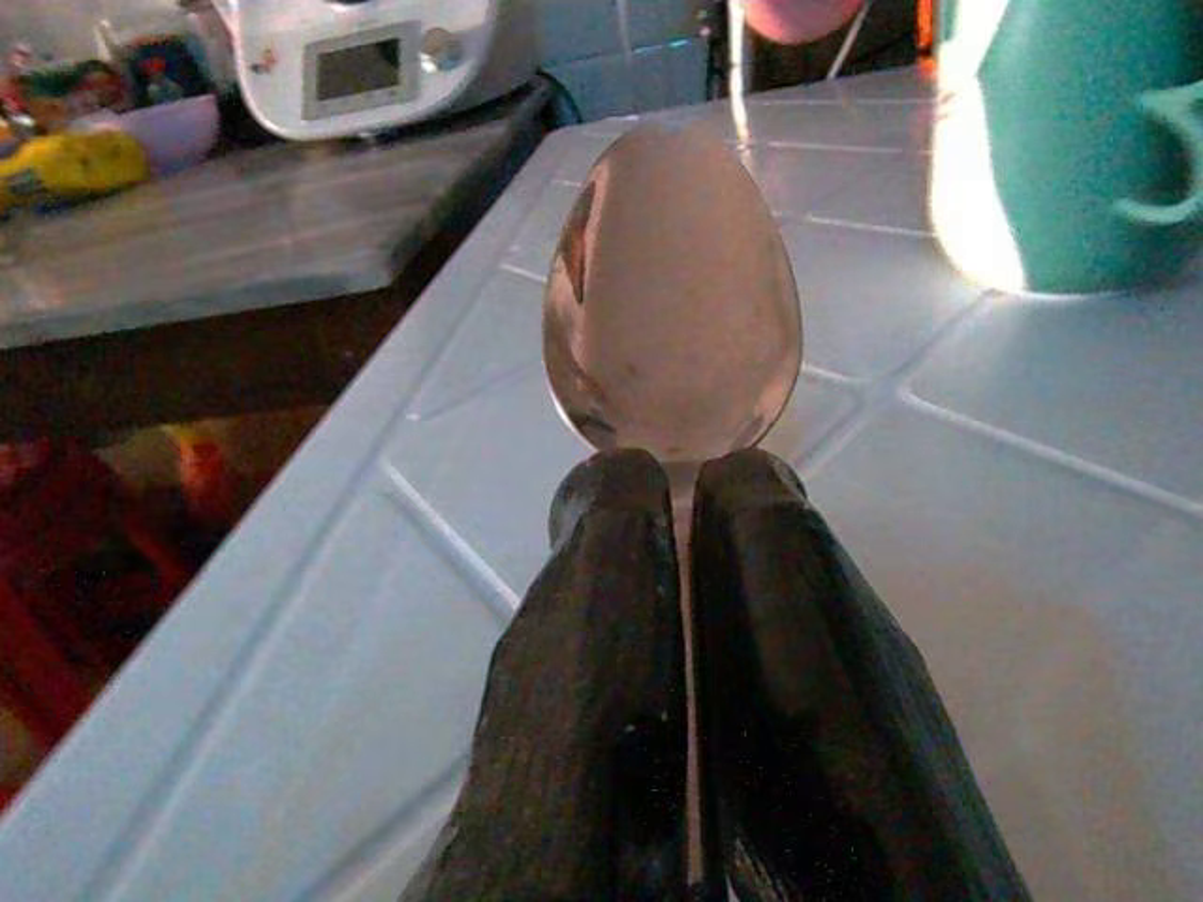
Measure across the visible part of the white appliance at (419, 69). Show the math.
Physical size ≈ 30.8 cm
Edges: (237, 69), (532, 69)
Apparent size = 532 - 237 = 295 px
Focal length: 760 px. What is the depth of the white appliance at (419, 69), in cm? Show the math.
Depth = focal length · physical size / apparent size = 760 · 30.8 / 295 = 79.3 cm
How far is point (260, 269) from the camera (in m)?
0.42
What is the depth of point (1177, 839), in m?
0.08
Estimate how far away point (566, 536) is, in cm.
7.9
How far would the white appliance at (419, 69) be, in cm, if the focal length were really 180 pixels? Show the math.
Depth = focal length · physical size / apparent size = 180 · 30.8 / 295 = 18.8 cm
